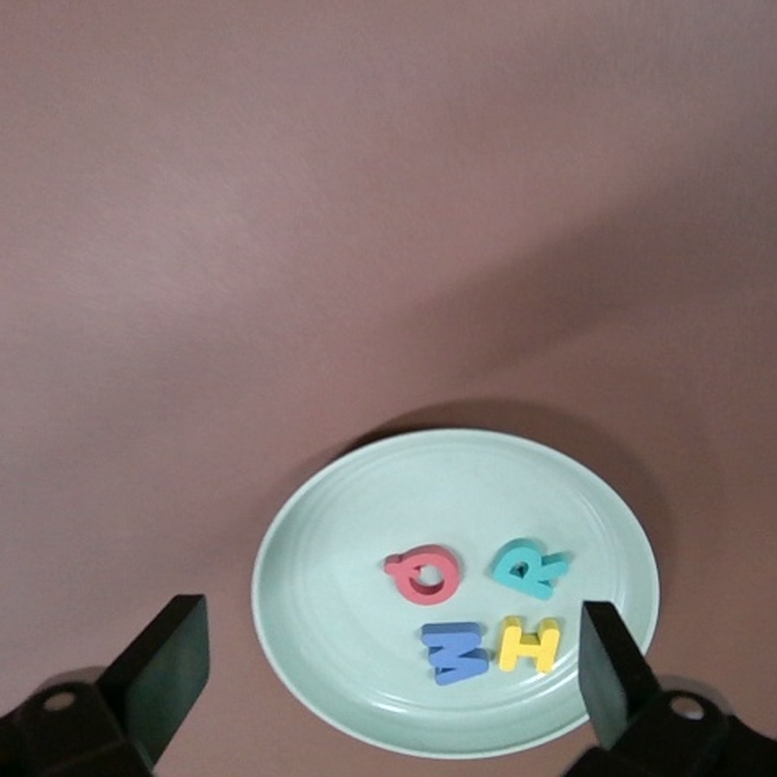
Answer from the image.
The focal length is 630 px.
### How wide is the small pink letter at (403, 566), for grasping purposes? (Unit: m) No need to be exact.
0.03 m

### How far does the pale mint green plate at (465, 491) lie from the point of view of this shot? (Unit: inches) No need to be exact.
12 in

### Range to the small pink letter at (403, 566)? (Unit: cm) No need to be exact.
32 cm

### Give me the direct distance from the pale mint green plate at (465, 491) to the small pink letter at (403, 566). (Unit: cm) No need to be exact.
5 cm

